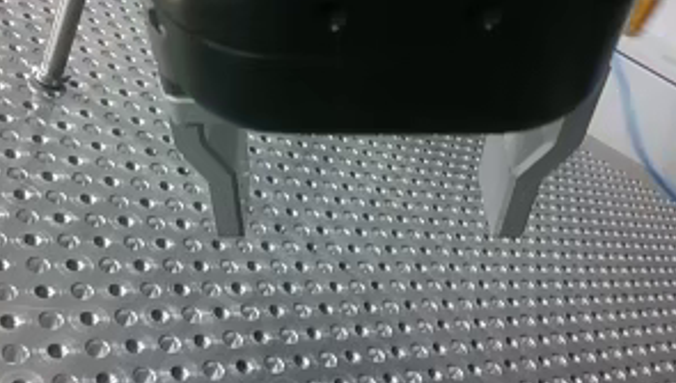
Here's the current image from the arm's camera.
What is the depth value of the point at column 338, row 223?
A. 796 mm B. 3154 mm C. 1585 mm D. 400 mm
D
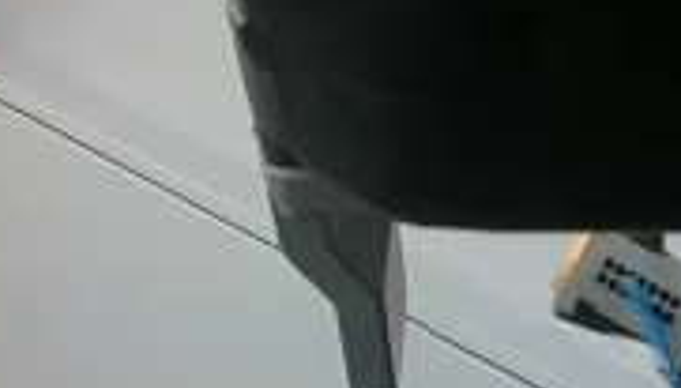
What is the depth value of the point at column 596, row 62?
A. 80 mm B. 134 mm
A
